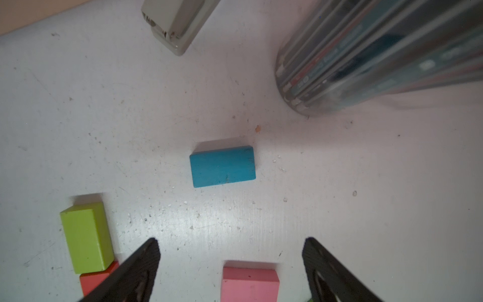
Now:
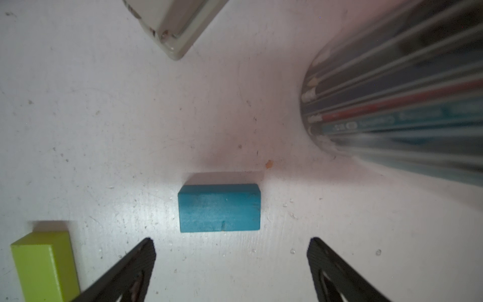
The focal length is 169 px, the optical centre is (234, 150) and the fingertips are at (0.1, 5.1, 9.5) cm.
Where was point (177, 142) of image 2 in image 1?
[185, 118]
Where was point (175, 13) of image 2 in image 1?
[179, 19]
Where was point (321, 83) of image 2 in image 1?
[286, 57]
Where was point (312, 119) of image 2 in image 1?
[285, 88]
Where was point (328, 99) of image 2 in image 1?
[291, 67]
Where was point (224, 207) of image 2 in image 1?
[226, 163]
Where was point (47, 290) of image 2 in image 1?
[89, 251]
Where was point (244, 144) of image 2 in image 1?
[237, 114]
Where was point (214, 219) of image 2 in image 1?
[219, 175]
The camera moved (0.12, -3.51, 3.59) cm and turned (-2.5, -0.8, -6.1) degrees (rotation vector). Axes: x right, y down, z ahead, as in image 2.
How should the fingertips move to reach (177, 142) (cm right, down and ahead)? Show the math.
Match in image 1: (185, 118)
Lens distortion: small, but non-square pixels can throw off triangulation
Depth by eye ≈ 12.8 cm
Right of the camera = (x - centre x) · depth / focal length = (177 - 234) · 12.8 / 169 = -4.3 cm
Down from the camera = (y - centre y) · depth / focal length = (142 - 150) · 12.8 / 169 = -0.6 cm
From the fingertips = (right, down, depth) - fingertips = (-4.3, -0.6, 12.8) - (0.1, 5.1, 9.5) = (-4.4, -5.7, 3.3) cm
If I closed now, would that point be between the fingertips? no
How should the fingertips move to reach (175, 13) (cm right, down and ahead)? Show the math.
Match in image 1: (179, 19)
Lens distortion: small, but non-square pixels can throw off triangulation
Depth by eye ≈ 8.9 cm
Right of the camera ≈ -3.1 cm
Down from the camera ≈ -6.8 cm
From the fingertips = (right, down, depth) - fingertips = (-3.1, -6.8, 8.9) - (0.1, 5.1, 9.5) = (-3.2, -11.9, -0.6) cm
If I closed now, would that point be between the fingertips? no
